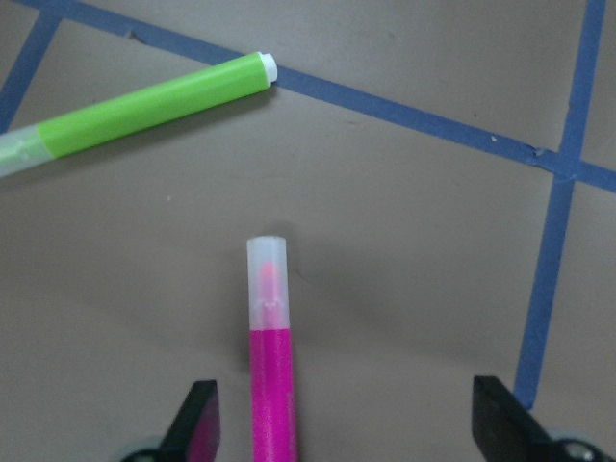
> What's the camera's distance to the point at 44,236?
Its depth is about 17.8 cm.
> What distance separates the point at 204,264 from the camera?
The depth is 18.1 cm.
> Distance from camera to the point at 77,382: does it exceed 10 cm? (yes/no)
Yes
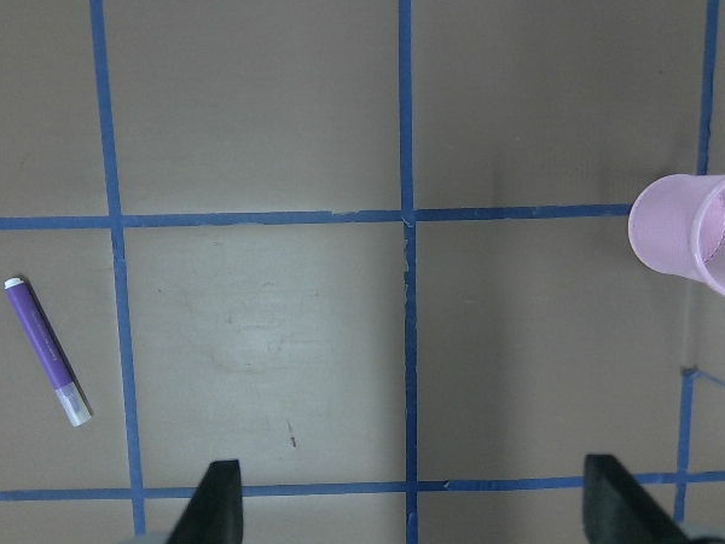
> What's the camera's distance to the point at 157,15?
Its depth is about 43.9 cm.
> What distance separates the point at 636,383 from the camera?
The depth is 48.5 cm.
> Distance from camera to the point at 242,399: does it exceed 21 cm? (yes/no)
Yes
